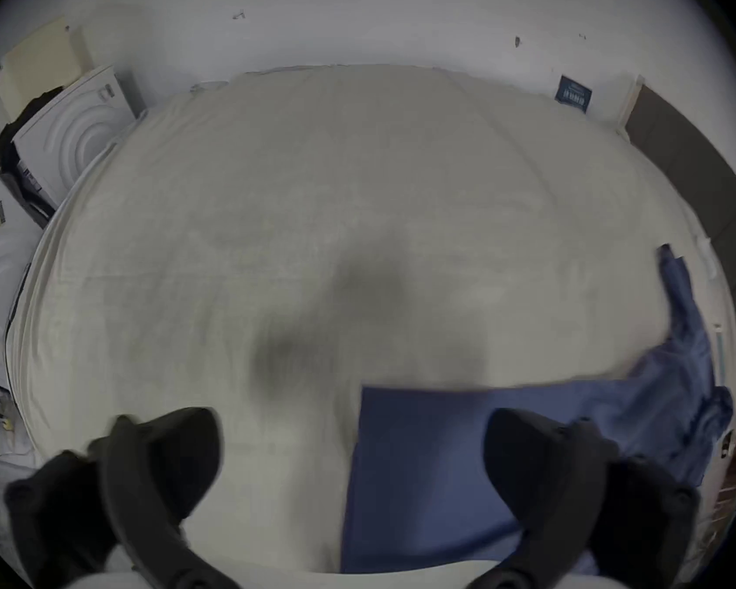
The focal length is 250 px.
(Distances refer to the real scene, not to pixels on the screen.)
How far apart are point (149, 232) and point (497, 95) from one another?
73.8 centimetres

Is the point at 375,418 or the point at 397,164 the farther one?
the point at 397,164

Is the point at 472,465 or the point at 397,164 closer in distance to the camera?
the point at 472,465

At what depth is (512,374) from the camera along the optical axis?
15.3 centimetres

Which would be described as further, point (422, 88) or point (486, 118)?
point (422, 88)

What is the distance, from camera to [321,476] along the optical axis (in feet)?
0.410

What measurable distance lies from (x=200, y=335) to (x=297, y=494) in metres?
0.134

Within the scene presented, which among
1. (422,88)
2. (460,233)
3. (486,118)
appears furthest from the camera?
(422,88)

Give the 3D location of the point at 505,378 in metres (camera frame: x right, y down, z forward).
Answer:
(0.096, 0.058, 0.152)

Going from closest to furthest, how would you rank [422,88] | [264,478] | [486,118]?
[264,478] < [486,118] < [422,88]

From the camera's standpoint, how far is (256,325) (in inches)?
6.52

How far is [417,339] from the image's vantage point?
0.164m

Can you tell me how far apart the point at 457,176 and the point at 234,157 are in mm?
278

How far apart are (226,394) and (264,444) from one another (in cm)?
4.3

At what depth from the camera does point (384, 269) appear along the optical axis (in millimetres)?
187

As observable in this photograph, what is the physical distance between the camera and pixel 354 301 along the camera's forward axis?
0.175 metres

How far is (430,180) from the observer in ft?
0.773

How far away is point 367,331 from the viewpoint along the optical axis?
0.544 ft

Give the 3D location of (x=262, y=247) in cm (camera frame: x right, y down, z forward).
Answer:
(-8.9, -4.0, 19.6)

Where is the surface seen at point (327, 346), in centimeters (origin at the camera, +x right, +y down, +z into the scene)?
(-2.7, 3.5, 16.1)

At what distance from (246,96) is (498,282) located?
62.1 centimetres

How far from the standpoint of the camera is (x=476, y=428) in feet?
0.452

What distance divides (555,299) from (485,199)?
12.0 cm
